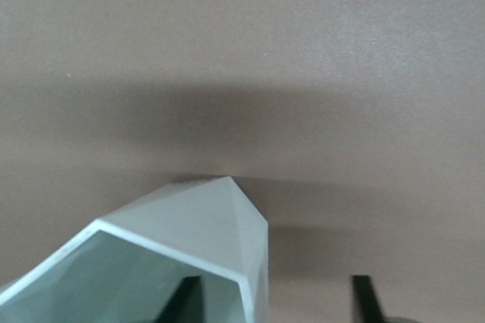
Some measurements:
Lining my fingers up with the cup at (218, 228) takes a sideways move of 22 mm left.
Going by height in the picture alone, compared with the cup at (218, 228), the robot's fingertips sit lower.
